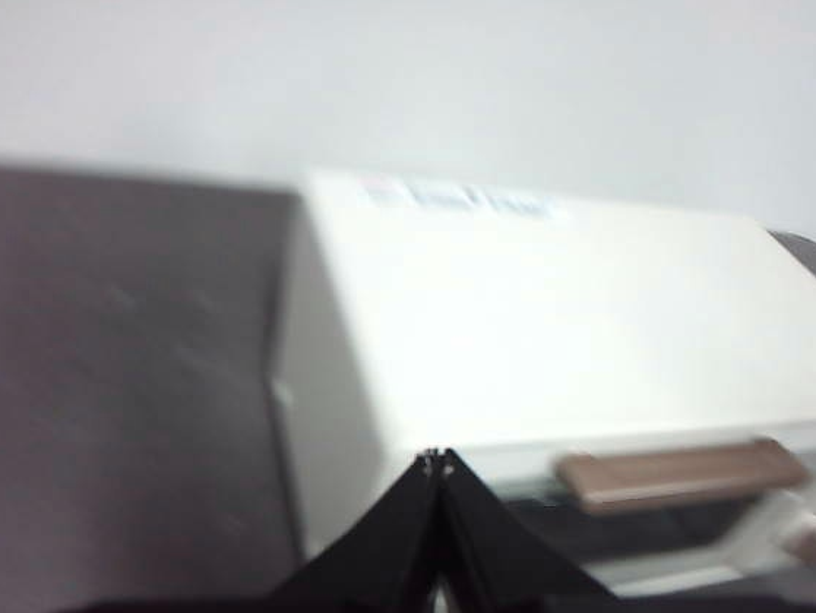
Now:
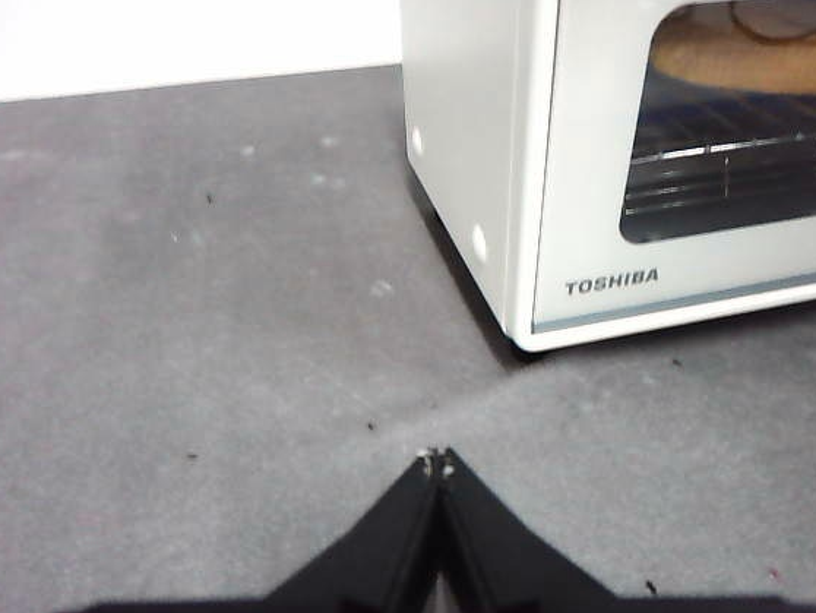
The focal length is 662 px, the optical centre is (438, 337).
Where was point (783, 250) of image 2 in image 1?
hidden
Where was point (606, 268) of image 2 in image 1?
hidden
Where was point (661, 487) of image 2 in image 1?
out of view
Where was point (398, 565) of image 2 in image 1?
on the gripper
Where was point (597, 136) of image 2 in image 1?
hidden
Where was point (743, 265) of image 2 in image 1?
hidden
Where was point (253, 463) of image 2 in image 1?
out of view
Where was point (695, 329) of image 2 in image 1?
hidden
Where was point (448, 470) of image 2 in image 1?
on the gripper
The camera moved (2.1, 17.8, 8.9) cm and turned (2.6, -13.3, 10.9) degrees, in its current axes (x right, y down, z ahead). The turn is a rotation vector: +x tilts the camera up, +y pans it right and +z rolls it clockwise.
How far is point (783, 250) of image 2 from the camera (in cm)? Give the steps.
In image 1: hidden, so can't triangulate
Estimated depth: about 28.4 cm
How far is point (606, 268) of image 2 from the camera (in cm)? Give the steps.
In image 1: hidden, so can't triangulate
Estimated depth: about 26.2 cm
